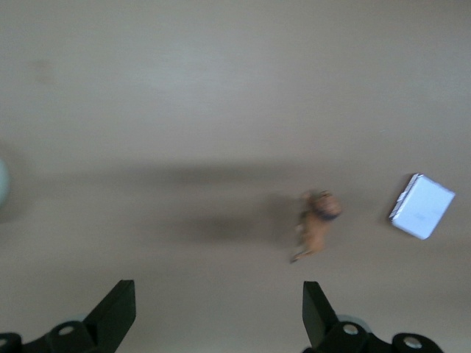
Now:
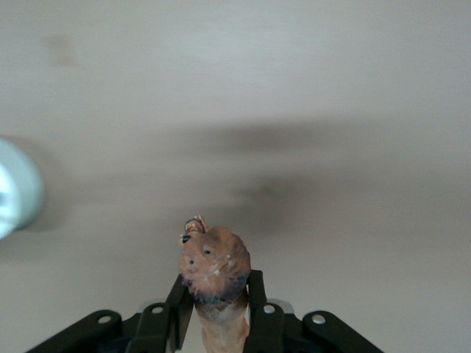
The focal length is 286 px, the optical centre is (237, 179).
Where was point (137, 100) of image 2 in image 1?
[102, 116]
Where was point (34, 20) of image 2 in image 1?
[20, 48]
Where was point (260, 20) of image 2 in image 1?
[200, 65]
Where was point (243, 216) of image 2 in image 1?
[184, 212]
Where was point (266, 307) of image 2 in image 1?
on the gripper
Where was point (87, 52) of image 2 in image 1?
[64, 76]
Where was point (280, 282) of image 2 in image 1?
[213, 269]
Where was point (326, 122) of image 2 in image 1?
[247, 141]
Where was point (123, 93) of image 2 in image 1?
[90, 110]
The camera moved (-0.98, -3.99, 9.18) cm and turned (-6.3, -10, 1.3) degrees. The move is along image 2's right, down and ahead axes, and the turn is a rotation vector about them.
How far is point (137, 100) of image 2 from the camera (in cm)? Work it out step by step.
Same point in image 1: (102, 116)
Lens distortion: small
Without the rotation = (102, 116) rotated by (6.3, 10, -1.3) degrees = (154, 90)
Disparity in x = 154 - 137 = 17 px
Pixels from centre = 154 - 237 = -83 px
Depth = (focal length * move right - pixels from centre * move ahead) / disparity = (286 * (-0.98) - (-83) * 9.18) / 17 = (-280.28 - (-761.94)) / 17 = 481.66 / 17 = 28.3 cm
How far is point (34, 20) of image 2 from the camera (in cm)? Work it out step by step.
Same point in image 1: (20, 48)
Lens distortion: small
Without the rotation = (20, 48) rotated by (6.3, 10, -1.3) degrees = (78, 29)
Disparity in x = 78 - 34 = 44 px
Pixels from centre = 78 - 237 = -159 px
Depth = (focal length * move right - pixels from centre * move ahead) / disparity = (286 * (-0.98) - (-159) * 9.18) / 44 = (-280.28 - (-1459.62)) / 44 = 1179.34 / 44 = 26.8 cm
